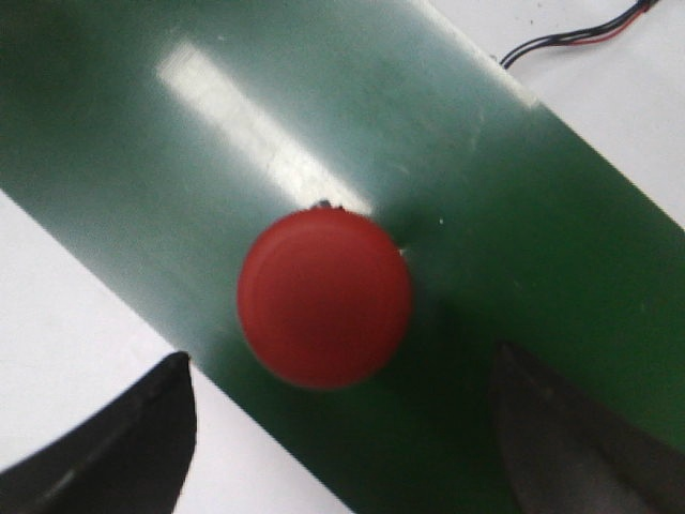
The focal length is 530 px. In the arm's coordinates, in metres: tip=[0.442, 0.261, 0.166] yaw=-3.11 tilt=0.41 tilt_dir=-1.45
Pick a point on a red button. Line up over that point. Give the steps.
Red button: at (324, 288)
Going straight down, the gripper lands at: (353, 382)
Error right in the picture ≈ -0.006 m
Error up in the picture ≈ 0.022 m
Picture right, in the arm's axes = (cos(yaw), sin(yaw)) = (cos(-3.11), sin(-3.11)) = (-1.000, -0.032)
Picture up, in the arm's axes = (-sin(yaw), cos(yaw)) = (0.032, -1.000)
Move = error right × picture right + error up × picture up = -0.006 × (-1.000, -0.032) + 0.022 × (0.032, -1.000) = (0.007, -0.022) m
Target = tip + move = (0.442, 0.261) + (0.007, -0.022) = (0.449, 0.239) m
Length of the move = √(0.007² + (-0.022)²) = 0.023 m
Lined up already (within 0.02 m)? 0.023 ≥ 0.02, so no
